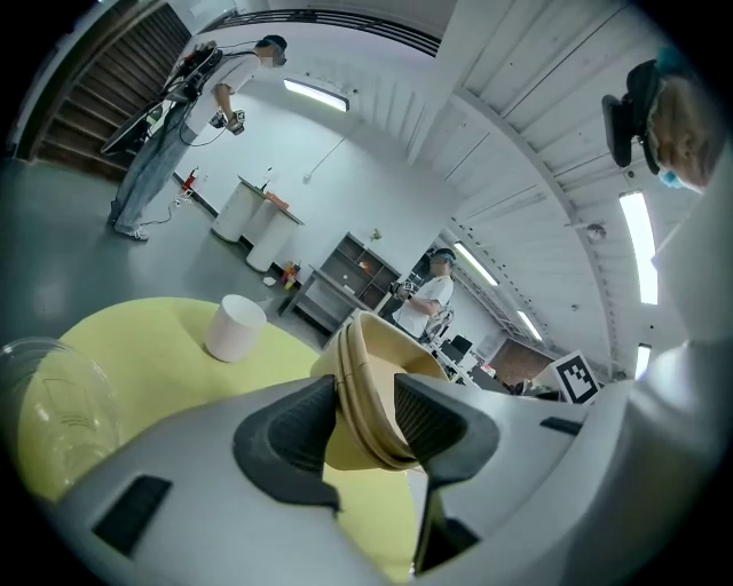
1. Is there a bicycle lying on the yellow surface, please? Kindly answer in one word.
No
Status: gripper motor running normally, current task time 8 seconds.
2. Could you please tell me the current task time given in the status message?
The current task time is 8 seconds.
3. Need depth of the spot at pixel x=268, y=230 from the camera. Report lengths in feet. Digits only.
5.3
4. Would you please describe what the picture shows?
A gripper holds some stacked tan containers over a round yellow table with a white cup and a clear plastic one, while people wearing caps stand in the room behind.
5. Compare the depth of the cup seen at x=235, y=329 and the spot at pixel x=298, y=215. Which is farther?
spot at pixel x=298, y=215
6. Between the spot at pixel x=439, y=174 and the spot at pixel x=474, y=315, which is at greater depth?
spot at pixel x=474, y=315
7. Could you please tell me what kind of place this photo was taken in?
It was taken in a large indoor workspace with white walls and a high ceiling.
